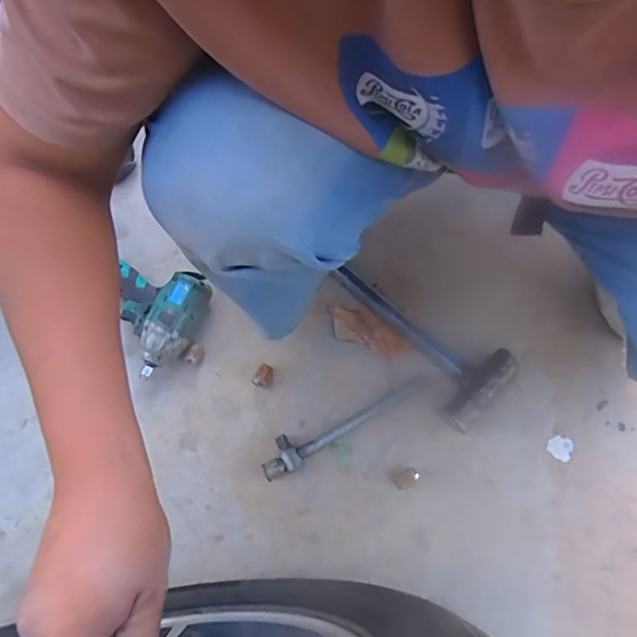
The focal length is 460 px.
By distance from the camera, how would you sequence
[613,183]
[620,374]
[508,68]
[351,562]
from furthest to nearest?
1. [620,374]
2. [351,562]
3. [613,183]
4. [508,68]

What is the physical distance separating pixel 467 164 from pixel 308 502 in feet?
1.43

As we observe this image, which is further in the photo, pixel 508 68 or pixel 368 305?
pixel 368 305

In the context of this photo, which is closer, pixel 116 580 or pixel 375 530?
pixel 116 580

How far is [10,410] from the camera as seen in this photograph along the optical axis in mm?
616

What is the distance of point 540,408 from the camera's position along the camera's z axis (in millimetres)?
608

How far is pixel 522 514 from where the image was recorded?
56.6cm

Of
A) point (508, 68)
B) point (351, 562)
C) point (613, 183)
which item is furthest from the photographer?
point (351, 562)

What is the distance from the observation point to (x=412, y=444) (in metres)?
0.60

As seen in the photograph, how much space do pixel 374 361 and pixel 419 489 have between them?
17.1cm

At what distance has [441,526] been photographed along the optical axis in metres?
0.57

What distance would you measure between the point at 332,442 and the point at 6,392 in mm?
444

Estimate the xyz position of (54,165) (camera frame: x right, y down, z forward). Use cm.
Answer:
(-17.0, -9.8, 29.7)

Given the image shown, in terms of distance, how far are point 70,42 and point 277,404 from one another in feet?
1.54

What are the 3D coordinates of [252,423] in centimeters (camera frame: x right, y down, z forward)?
(-8.7, 13.9, 61.1)

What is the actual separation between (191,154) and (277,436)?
42.6cm

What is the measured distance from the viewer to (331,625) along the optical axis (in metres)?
0.37

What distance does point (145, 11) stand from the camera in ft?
0.70

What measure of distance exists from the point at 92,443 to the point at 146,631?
0.10 m

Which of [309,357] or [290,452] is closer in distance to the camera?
[290,452]

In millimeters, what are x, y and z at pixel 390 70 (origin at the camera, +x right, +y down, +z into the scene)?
(38, -132, 246)

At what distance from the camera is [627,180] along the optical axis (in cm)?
24.7

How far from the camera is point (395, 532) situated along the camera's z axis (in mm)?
570
